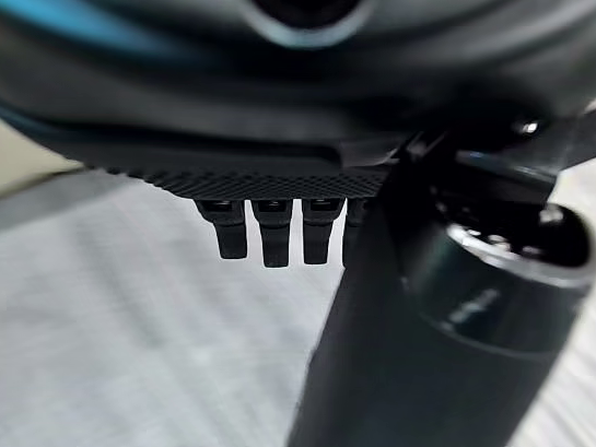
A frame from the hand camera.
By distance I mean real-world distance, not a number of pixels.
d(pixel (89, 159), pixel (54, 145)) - 0.6 centimeters
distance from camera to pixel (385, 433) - 6.2 centimeters
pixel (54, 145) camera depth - 6.2 centimeters
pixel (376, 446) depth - 6.4 centimeters
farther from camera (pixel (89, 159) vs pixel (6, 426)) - pixel (6, 426)
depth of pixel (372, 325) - 6.3 centimeters
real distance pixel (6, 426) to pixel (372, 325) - 59.4 centimeters
